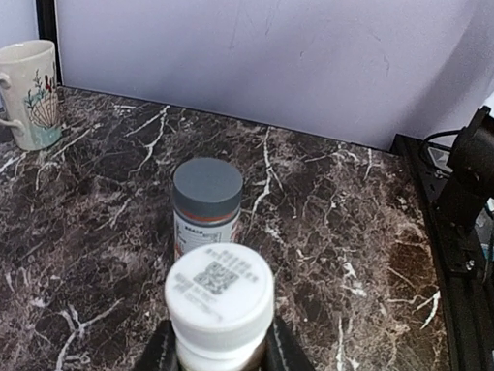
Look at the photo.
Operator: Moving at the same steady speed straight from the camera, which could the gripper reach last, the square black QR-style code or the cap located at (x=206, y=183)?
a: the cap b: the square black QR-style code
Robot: a
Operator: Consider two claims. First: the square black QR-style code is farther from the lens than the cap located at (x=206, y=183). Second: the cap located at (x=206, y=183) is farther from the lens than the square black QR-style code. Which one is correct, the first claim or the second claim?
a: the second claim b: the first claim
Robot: a
